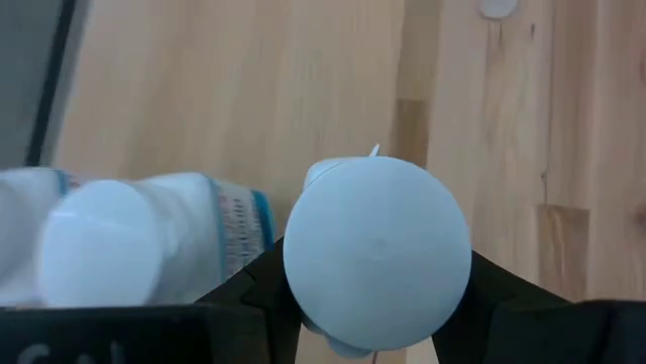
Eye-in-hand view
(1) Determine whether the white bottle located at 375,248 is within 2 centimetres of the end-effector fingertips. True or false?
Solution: False.
